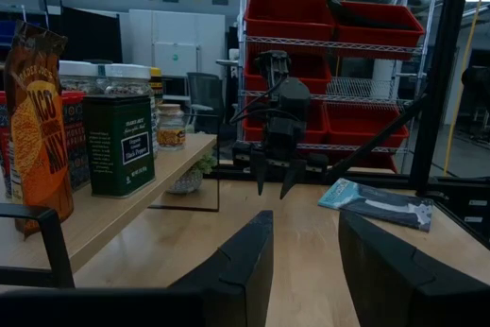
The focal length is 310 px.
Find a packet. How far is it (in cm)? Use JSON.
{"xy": [35, 123], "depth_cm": 18.2}
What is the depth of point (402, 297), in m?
0.063
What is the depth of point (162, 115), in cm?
40.0
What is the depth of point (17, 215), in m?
0.148
